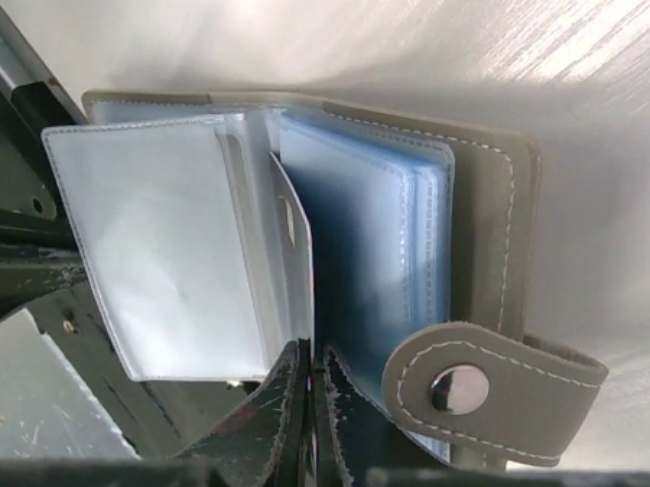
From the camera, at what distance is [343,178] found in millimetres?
131

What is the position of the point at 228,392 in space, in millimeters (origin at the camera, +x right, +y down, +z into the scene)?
(-39, 60, 227)

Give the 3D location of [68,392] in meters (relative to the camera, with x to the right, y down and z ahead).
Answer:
(-0.147, 0.085, 0.319)

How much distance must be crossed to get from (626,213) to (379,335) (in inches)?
2.30

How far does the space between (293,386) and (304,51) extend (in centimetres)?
8.4

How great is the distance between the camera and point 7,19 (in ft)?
0.73

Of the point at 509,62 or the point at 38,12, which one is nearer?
the point at 509,62

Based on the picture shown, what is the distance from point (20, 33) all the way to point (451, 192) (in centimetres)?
19.6

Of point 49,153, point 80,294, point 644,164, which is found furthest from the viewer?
point 80,294

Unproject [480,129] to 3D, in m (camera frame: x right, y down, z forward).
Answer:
(0.031, -0.023, 0.114)

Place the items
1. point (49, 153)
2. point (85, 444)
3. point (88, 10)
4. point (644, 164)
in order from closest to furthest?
point (644, 164) < point (49, 153) < point (88, 10) < point (85, 444)

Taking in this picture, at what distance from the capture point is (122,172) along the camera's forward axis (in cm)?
16.3

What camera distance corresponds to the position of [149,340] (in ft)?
0.62

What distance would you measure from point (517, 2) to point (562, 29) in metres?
0.01

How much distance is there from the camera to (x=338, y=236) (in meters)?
0.14

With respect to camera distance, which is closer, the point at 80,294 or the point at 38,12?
the point at 38,12

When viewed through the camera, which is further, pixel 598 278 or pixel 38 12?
pixel 38 12

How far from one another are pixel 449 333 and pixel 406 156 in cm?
3.7

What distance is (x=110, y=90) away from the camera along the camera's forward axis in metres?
0.19

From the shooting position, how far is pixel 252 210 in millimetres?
166

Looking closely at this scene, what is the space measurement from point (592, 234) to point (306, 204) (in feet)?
0.22

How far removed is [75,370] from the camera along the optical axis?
0.976 feet

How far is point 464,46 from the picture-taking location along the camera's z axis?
120 mm
